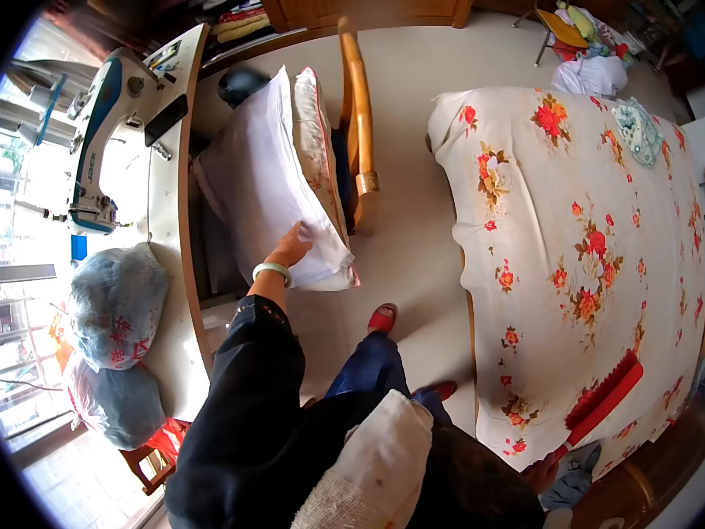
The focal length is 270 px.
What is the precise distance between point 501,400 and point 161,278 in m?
1.093

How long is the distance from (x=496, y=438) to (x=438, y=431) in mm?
887

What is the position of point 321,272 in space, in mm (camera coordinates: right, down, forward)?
(-81, 21, 708)

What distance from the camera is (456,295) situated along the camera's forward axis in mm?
1189

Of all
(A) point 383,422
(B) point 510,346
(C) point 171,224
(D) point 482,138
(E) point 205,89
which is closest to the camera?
(A) point 383,422

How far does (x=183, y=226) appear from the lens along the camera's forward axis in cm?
52.9

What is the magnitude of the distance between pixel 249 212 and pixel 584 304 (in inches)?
43.27

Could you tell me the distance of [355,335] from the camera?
123.3cm

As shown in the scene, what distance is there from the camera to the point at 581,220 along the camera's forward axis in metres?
0.642

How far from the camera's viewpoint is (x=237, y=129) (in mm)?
682

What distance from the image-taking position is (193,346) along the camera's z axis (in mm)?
523

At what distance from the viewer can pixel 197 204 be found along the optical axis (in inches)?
40.24

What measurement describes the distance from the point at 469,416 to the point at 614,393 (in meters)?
0.915

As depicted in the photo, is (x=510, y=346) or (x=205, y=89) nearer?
(x=510, y=346)

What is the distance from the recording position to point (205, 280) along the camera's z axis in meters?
1.119

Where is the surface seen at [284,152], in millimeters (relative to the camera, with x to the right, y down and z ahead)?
(-176, -282, 630)

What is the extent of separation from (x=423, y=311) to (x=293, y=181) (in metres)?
0.819

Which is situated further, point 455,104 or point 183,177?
point 455,104

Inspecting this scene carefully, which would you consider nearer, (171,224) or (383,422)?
(383,422)

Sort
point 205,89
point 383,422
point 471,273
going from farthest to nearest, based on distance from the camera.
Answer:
point 205,89 → point 471,273 → point 383,422

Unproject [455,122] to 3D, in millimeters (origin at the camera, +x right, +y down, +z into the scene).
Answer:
(338, -477, 769)

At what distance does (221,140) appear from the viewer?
0.719m

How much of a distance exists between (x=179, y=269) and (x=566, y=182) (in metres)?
1.104
